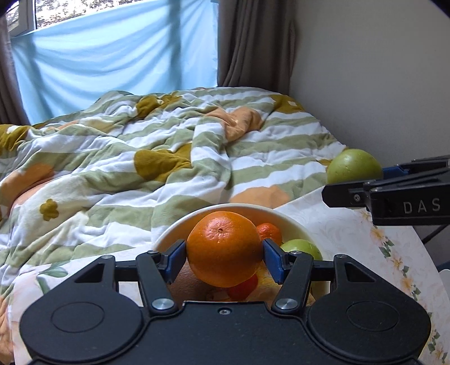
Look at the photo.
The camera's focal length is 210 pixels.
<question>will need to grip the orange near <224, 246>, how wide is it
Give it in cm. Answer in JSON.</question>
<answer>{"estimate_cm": 5.0}</answer>
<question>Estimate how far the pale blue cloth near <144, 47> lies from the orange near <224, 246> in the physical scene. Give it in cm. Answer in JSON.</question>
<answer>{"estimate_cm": 128.7}</answer>
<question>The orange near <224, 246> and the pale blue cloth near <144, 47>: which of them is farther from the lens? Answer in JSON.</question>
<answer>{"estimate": "pale blue cloth"}</answer>
